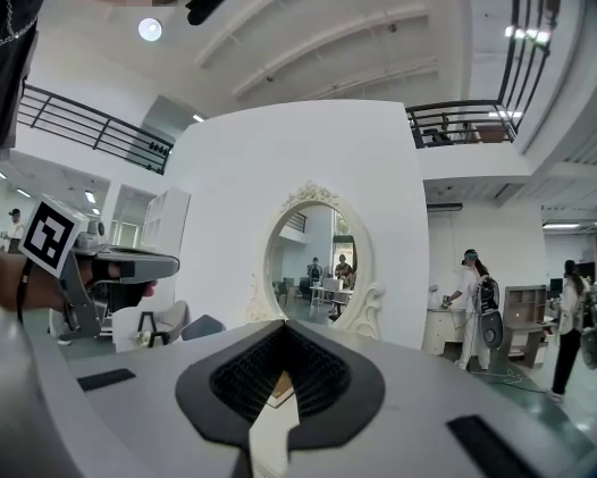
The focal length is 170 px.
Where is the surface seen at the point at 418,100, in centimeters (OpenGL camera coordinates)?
(324.7, 365.8, -331.2)

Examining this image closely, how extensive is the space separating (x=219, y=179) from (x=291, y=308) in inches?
45.83

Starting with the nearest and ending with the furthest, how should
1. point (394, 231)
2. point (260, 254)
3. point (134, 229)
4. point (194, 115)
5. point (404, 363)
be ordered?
1. point (404, 363)
2. point (394, 231)
3. point (260, 254)
4. point (134, 229)
5. point (194, 115)

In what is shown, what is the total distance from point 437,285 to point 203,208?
11.048ft

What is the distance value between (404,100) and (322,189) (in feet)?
17.101

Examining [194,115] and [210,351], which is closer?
[210,351]

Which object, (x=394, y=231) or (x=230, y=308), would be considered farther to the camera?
(x=230, y=308)

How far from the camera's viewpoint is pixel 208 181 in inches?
56.63

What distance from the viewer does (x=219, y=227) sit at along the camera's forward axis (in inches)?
46.13

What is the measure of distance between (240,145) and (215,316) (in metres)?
1.317

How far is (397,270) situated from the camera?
570mm

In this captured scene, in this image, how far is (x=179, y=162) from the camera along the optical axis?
2176mm

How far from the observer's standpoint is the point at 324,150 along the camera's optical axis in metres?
0.814

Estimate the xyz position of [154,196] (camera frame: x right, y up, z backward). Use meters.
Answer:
(-2.835, 0.825, -2.725)

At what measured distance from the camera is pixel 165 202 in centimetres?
144.3

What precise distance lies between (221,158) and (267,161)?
65.9cm

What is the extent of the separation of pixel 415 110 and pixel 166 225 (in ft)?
12.121

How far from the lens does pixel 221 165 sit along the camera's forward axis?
1.355m

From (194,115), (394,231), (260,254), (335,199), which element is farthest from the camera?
(194,115)

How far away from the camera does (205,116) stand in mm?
3483

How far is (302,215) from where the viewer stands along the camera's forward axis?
0.834 metres

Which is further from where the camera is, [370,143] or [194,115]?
[194,115]

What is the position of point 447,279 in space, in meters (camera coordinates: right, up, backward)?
(2.383, -0.659, -2.242)
